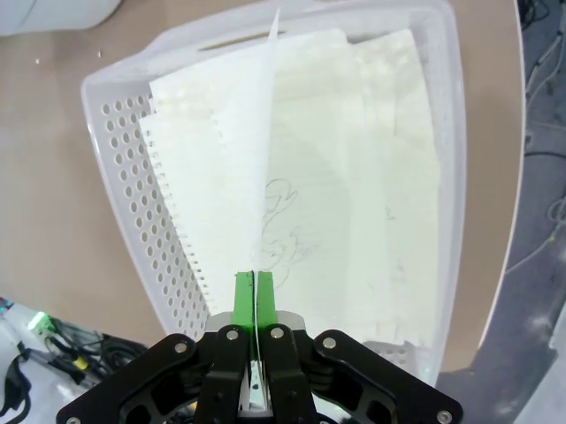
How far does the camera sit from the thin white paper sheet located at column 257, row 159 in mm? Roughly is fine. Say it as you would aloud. two hundred two millimetres
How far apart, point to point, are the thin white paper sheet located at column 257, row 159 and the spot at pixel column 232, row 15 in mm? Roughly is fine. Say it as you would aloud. ninety-three millimetres
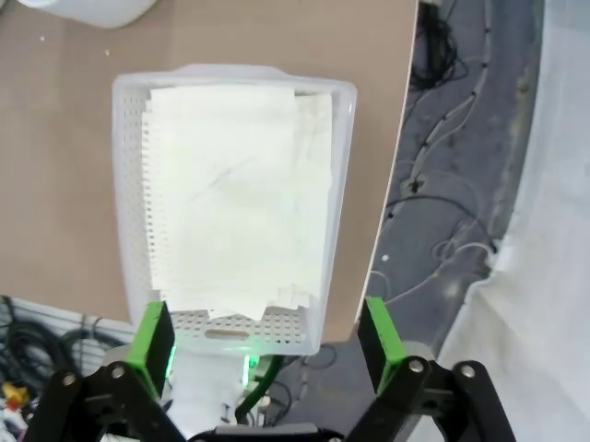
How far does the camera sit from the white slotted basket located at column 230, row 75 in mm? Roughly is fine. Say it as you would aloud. two hundred fifty-seven millimetres
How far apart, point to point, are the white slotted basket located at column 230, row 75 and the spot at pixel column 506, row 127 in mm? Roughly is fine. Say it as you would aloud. one thousand four hundred twenty-five millimetres
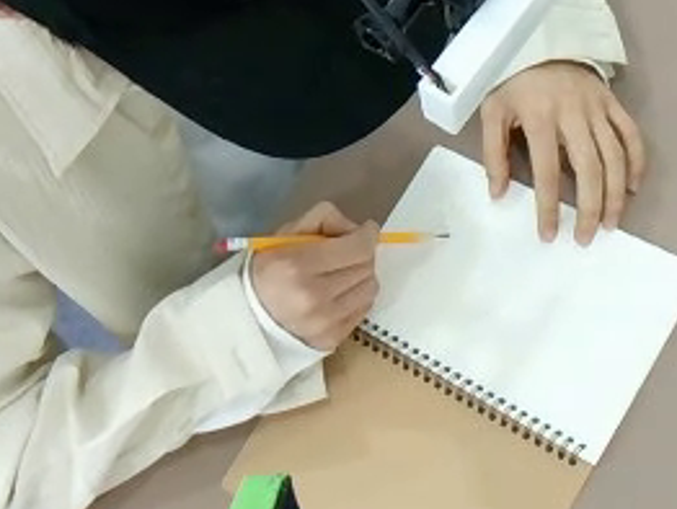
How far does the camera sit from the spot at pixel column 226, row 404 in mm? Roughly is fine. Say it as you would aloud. five hundred eighty-six millimetres
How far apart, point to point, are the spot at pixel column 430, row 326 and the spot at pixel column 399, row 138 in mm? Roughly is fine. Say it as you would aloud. one hundred forty-four millimetres
